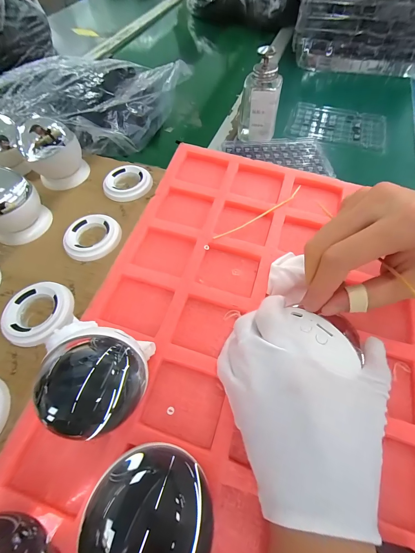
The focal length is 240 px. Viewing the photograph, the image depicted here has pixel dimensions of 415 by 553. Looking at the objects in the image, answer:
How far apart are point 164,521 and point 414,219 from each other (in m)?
0.22

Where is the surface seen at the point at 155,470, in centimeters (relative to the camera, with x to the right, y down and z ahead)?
(-3.3, 12.3, 15.4)

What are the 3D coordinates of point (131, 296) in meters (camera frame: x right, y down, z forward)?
(-0.082, 0.021, 0.262)

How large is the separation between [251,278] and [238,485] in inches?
7.25

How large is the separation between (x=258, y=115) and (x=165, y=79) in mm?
164

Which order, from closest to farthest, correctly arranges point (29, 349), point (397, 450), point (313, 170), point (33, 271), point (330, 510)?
point (330, 510)
point (397, 450)
point (29, 349)
point (33, 271)
point (313, 170)

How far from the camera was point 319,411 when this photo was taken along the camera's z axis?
143 mm

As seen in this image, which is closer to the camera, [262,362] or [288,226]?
[262,362]

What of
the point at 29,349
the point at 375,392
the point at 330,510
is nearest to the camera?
the point at 330,510

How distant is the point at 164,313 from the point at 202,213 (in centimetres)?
13.7

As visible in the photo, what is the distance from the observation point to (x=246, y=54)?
33.22 inches

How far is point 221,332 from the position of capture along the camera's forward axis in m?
0.25

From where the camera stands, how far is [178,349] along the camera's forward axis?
0.23m

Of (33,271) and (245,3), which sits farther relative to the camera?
(245,3)

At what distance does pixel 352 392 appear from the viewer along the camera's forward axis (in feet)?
0.52

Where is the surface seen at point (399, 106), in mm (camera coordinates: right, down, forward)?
(424, -377, 542)

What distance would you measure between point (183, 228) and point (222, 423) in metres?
0.21

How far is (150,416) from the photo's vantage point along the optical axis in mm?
209

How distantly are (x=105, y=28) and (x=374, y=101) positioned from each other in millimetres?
1005

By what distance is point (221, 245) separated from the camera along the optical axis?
28.9cm

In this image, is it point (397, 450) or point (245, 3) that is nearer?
point (397, 450)

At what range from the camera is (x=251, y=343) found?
0.18 metres

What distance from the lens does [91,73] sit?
1.423ft
